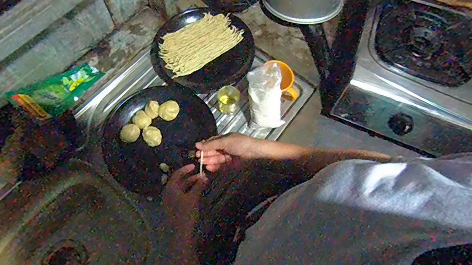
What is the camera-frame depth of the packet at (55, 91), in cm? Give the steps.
Edge pixels: (16, 107), (104, 73)
Actual size across the view ≈ 21.8 cm
Size in pixels = sqrt((104 - 16)^2 + (107 - 73)^2) = 94 px
Focal length ≈ 280 px
Depth = focal length * actual size / size in pixels = 280 * 21.8 / 94 = 64.9 cm
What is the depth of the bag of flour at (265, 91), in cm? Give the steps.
Edge pixels: (266, 62), (270, 128)
Actual size across the view ≈ 15.1 cm
Size in pixels = sqrt((270 - 266)^2 + (128 - 62)^2) = 66 px
Depth = focal length * actual size / size in pixels = 280 * 15.1 / 66 = 64.1 cm
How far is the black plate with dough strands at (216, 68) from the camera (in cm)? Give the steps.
Edge pixels: (150, 49), (255, 49)
Actual size across the view ≈ 27.6 cm
Size in pixels = 255 - 150 = 105 px
Depth = focal length * actual size / size in pixels = 280 * 27.6 / 105 = 73.6 cm
